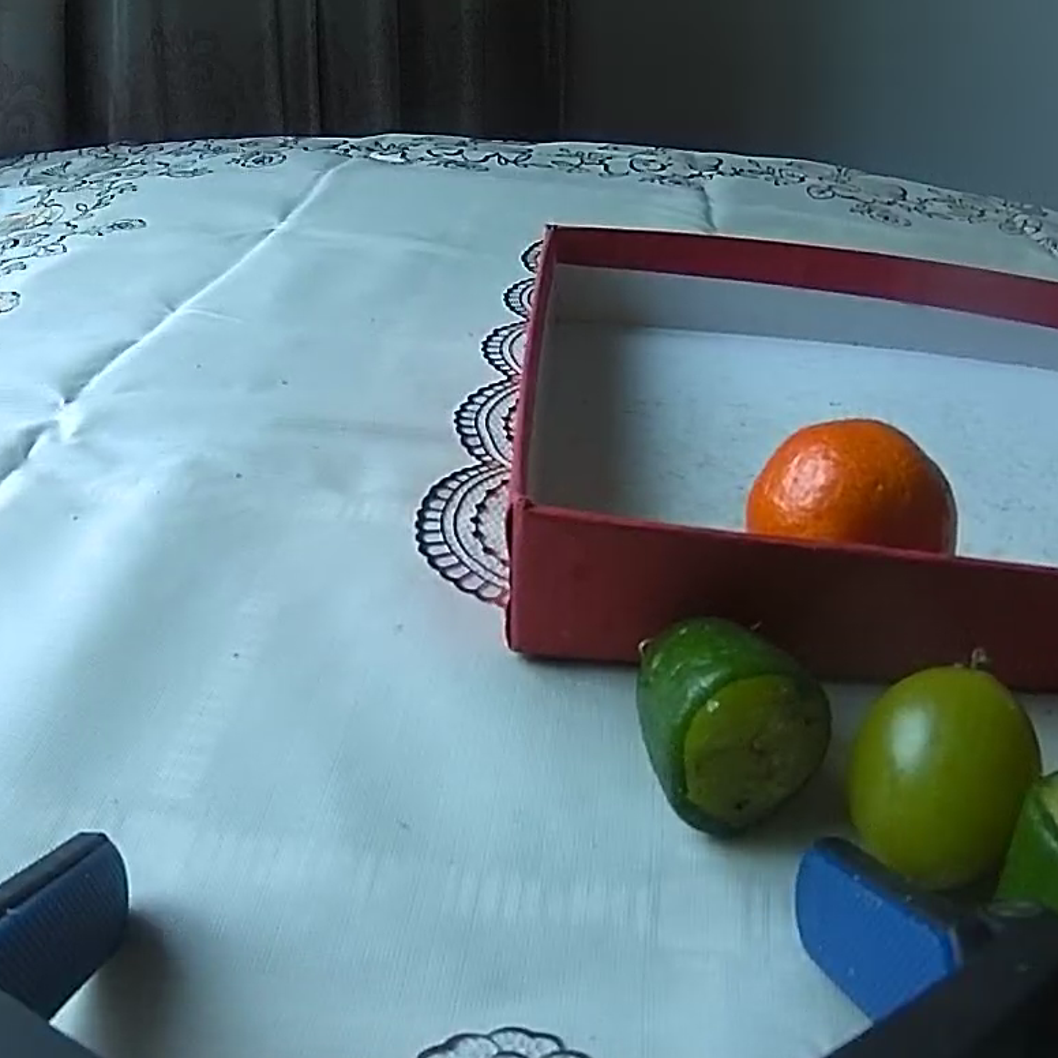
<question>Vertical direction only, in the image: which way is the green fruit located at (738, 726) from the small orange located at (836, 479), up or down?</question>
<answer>Down.</answer>
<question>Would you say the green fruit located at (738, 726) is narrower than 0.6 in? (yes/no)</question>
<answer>No.</answer>
